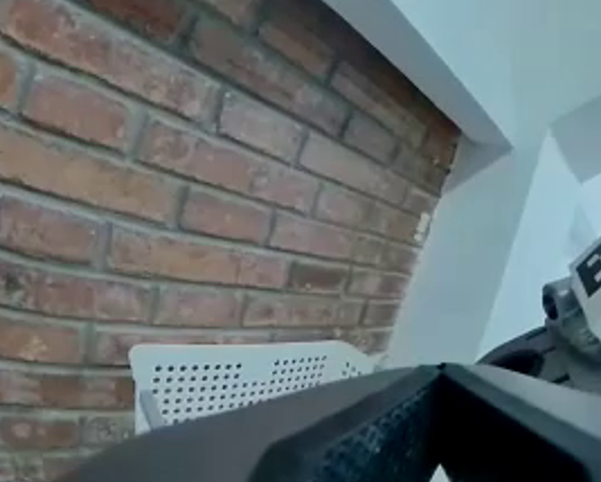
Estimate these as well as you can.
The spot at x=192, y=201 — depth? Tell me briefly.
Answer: About 41.3 cm.
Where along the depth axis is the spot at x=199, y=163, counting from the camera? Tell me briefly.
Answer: 40.3 cm or so.
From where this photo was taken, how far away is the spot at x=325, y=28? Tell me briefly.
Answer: 41.8 cm.
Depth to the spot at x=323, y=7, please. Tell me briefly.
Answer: Looks like 40.5 cm.
